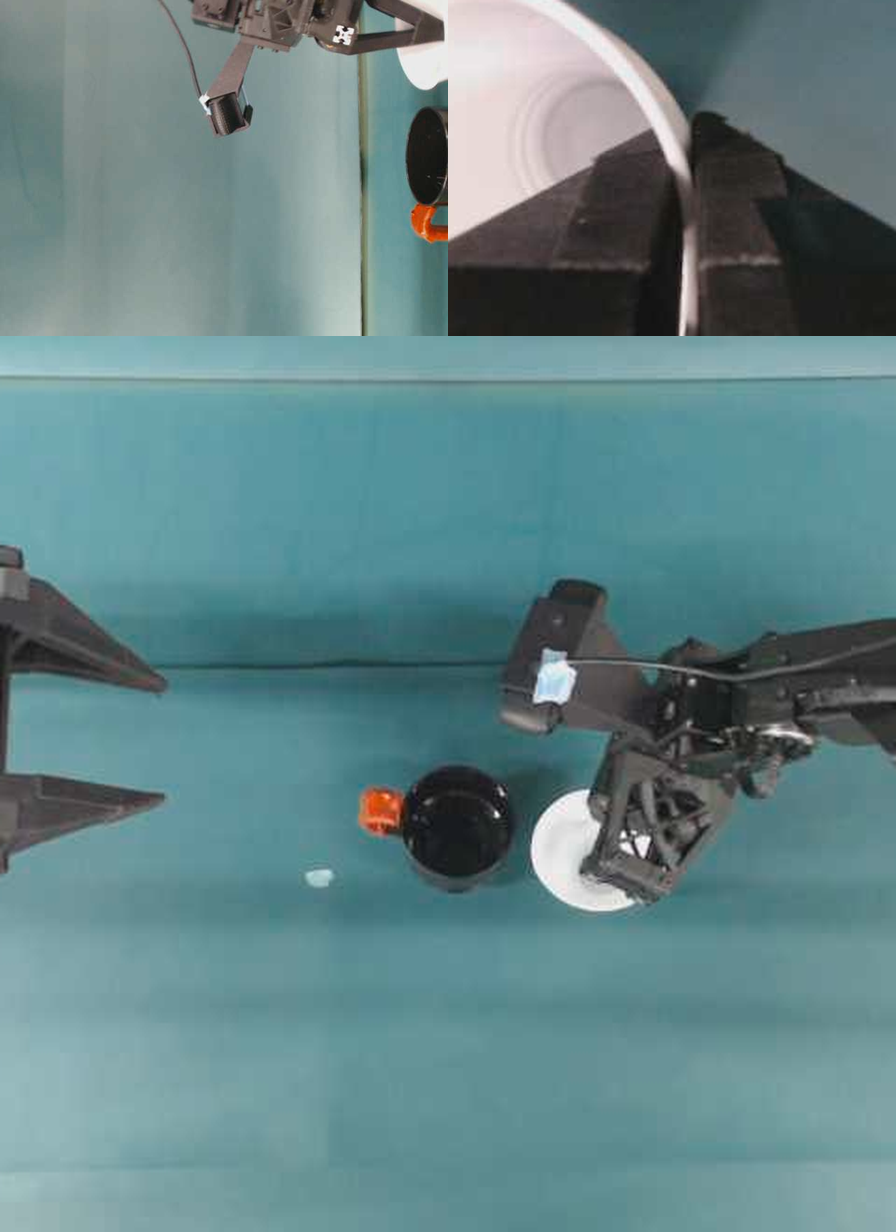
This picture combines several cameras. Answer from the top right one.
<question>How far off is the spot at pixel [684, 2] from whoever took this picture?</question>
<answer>20.2 centimetres</answer>
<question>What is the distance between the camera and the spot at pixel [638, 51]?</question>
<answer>20.8 centimetres</answer>
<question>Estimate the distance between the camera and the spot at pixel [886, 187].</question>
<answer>21.1 centimetres</answer>
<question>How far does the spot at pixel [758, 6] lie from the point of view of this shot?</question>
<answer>20.1 centimetres</answer>
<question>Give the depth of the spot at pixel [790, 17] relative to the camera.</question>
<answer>20.1 centimetres</answer>
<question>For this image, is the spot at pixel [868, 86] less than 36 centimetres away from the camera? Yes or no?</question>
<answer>Yes</answer>
